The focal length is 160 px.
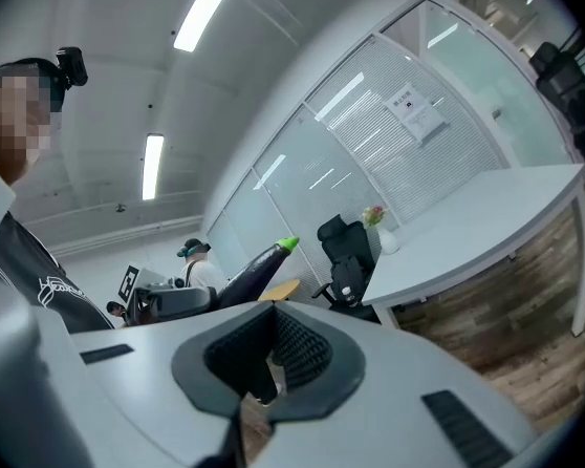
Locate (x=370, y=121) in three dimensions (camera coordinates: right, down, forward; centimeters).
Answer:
(75.1, -103.4, 121.4)

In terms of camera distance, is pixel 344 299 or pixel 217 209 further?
pixel 217 209

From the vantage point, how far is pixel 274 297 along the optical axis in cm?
183.5

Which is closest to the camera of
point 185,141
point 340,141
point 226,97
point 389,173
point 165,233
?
point 389,173

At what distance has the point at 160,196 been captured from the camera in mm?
2590

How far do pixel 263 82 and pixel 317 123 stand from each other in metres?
1.14

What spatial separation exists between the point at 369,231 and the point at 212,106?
9.764ft

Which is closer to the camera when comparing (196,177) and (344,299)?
(344,299)

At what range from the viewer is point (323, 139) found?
1515 mm

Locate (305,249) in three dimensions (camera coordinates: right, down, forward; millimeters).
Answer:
(166, 192, 2002)

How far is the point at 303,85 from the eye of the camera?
141.7 centimetres

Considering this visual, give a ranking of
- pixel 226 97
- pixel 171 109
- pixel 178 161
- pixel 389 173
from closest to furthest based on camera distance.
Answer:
1. pixel 389 173
2. pixel 171 109
3. pixel 226 97
4. pixel 178 161

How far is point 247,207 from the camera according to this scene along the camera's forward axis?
2.41 meters

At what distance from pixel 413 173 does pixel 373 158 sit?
379 mm

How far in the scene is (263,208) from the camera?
2225mm

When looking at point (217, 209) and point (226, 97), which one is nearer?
point (226, 97)

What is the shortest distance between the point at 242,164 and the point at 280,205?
3.084 feet

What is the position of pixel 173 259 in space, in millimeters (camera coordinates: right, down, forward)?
(-2559, 592, 2891)

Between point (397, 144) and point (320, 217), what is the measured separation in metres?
1.07

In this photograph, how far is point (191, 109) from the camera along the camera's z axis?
5.932ft

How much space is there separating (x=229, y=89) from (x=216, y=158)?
124.4cm

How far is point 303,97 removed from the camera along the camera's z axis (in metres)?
1.44

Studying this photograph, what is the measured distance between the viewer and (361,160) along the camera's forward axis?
54.22 inches
